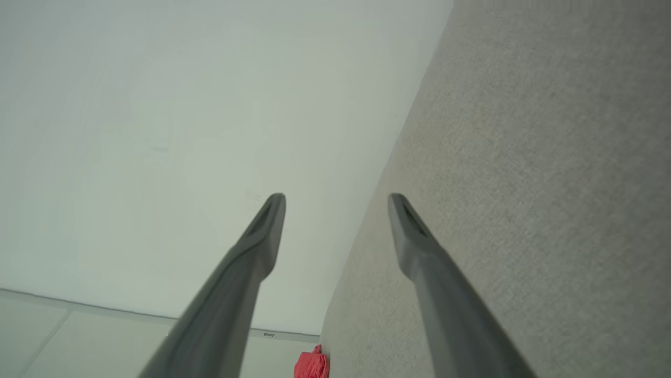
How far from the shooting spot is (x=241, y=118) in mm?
605

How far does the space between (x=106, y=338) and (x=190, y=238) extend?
1.929 feet

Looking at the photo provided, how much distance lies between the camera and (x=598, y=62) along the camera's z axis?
5.40 inches

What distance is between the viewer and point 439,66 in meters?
0.332

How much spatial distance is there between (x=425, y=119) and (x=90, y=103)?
2.496 ft

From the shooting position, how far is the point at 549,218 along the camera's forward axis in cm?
15.0

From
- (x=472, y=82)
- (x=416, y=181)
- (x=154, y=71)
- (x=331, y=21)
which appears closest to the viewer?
(x=472, y=82)

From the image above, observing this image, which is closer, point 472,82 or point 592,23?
point 592,23

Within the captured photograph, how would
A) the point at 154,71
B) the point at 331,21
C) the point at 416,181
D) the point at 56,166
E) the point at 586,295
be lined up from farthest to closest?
1. the point at 56,166
2. the point at 154,71
3. the point at 331,21
4. the point at 416,181
5. the point at 586,295

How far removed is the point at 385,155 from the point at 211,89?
1.438ft

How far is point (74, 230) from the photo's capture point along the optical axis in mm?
815

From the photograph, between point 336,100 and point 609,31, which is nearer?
point 609,31

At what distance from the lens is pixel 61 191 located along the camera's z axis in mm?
731

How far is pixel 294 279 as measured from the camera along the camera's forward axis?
0.940 metres

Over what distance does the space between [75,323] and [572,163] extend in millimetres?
1493

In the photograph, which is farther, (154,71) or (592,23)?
(154,71)

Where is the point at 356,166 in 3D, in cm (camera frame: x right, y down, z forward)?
(6.0, -5.3, 67.5)

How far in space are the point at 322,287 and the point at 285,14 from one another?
0.867 metres

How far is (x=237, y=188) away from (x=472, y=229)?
0.638m

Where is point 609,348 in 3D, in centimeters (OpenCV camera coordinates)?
(13.1, 7.7, 11.1)

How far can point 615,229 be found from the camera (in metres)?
0.118

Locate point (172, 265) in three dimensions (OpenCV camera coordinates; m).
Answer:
(-0.574, 0.284, 0.902)

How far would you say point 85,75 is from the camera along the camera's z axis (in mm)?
557
